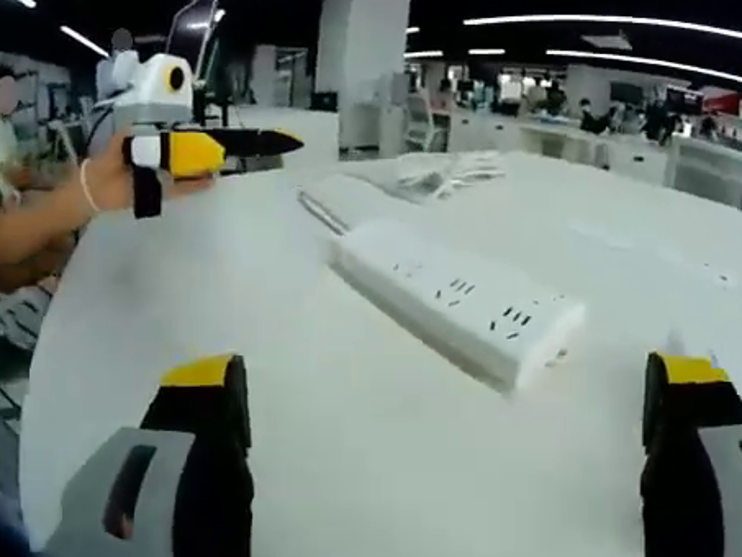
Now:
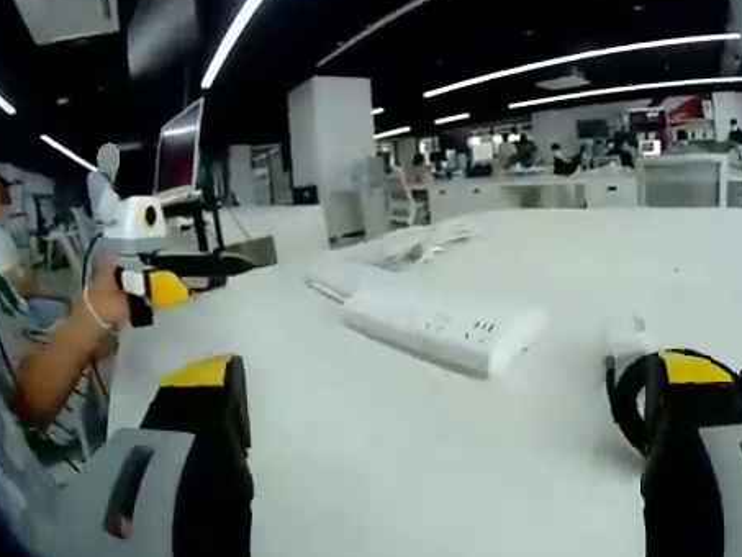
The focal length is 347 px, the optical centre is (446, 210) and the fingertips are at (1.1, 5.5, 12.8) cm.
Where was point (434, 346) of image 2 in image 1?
[448, 328]
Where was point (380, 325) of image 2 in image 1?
[382, 278]
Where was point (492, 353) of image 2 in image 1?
[524, 358]
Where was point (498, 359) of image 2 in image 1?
[529, 367]
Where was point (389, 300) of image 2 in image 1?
[395, 243]
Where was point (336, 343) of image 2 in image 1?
[328, 290]
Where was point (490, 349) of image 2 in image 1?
[522, 354]
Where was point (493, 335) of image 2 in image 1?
[528, 332]
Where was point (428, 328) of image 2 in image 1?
[439, 298]
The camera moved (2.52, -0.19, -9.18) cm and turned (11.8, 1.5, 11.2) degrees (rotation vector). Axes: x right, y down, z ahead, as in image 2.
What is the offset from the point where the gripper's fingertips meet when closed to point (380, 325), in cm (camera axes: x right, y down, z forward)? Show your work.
Same point in image 1: (382, 278)
Lens distortion: too large to triangulate
Depth ≈ 33.8 cm
Right of the camera ≈ -6.7 cm
Down from the camera ≈ 11.9 cm
From the fingertips = (right, down, depth) - fingertips = (-6.7, 11.9, 33.8) - (1.1, 5.5, 12.8) = (-7.8, 6.4, 21.0) cm
Between the fingers? no
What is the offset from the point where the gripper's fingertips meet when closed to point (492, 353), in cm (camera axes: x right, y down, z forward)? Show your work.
Same point in image 1: (524, 358)
Lens distortion: small
Corrected for the turn = (524, 358) rotated by (-11.8, -1.5, -11.2) degrees = (560, 430)
Parallax in y = 430 - 353 = 77 px
Pixels from centre = 430 - 210 = 220 px
Depth = (focal length · move down - pixels from centre · move ahead) / parallax = (347 · (-0.19) - 220 · (-9.18)) / 77 = (-65.93 - (-2019.6)) / 77 = 1953.67 / 77 = 25.4 cm
Right of the camera ≈ 3.6 cm
Down from the camera ≈ 11.2 cm
From the fingertips = (right, down, depth) - fingertips = (3.6, 11.2, 25.4) - (1.1, 5.5, 12.8) = (2.5, 5.7, 12.6) cm
Between the fingers? no
